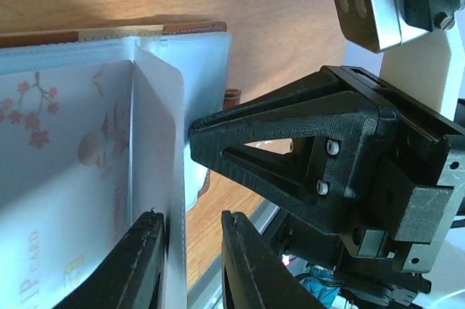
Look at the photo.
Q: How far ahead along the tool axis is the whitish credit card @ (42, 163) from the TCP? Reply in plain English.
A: 0.5 inches forward.
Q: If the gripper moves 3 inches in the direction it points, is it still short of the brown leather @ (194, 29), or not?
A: yes
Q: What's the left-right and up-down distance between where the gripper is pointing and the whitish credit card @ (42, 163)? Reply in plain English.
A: Needs 1.7 inches left and 0.5 inches up to point at the whitish credit card @ (42, 163).
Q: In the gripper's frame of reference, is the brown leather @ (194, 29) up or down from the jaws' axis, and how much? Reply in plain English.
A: The up/down move of the end effector in its own frame that lines it up with the brown leather @ (194, 29) is 1.3 inches up.
